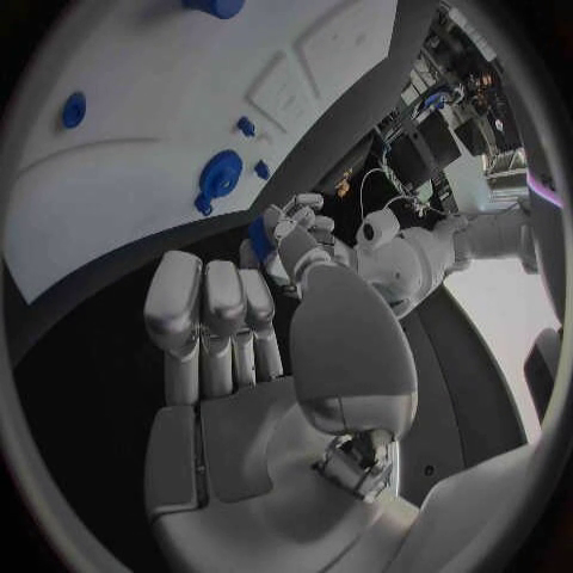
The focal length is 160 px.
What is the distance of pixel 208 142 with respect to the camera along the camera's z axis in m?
0.129

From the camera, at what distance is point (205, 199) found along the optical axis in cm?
18.7

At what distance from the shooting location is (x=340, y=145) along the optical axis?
16.14 inches

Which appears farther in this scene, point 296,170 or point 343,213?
point 343,213

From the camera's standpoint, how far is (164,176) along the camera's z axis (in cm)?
11.8

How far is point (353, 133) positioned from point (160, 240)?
55.1 cm

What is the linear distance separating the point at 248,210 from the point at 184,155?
259 millimetres

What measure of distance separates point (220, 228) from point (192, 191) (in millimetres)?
166

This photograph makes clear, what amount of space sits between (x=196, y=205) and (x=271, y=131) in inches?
5.21

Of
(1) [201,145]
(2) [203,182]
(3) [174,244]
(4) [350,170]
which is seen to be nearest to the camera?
(1) [201,145]

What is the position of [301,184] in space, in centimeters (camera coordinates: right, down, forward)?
(6.6, -27.5, 50.1)

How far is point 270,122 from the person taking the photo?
166 millimetres

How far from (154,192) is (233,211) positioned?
0.197m

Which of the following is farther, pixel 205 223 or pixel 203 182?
pixel 205 223

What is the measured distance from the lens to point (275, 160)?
0.843ft

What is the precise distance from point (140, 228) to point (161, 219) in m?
0.029

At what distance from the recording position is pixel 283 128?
187 mm

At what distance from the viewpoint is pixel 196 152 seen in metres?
0.128

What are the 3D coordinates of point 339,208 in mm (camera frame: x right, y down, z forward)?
(984, -1059, 2520)

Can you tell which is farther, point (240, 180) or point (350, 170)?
point (350, 170)

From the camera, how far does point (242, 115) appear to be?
0.425 ft

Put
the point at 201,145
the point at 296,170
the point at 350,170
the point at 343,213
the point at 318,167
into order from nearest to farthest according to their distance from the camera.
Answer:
the point at 201,145 < the point at 296,170 < the point at 318,167 < the point at 350,170 < the point at 343,213

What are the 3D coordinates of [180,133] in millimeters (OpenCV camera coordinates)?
(-87, -105, 97)
